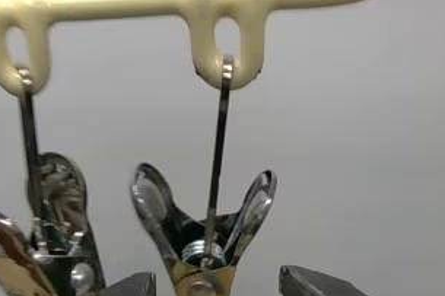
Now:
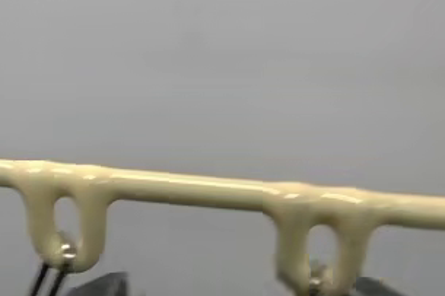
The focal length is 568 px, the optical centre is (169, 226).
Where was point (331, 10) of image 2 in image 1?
out of view
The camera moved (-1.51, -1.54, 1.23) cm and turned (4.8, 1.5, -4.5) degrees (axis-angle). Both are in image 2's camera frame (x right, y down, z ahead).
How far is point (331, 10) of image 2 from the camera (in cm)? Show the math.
Same point in image 1: out of view, so can't triangulate
Depth by eye ≈ 69.9 cm
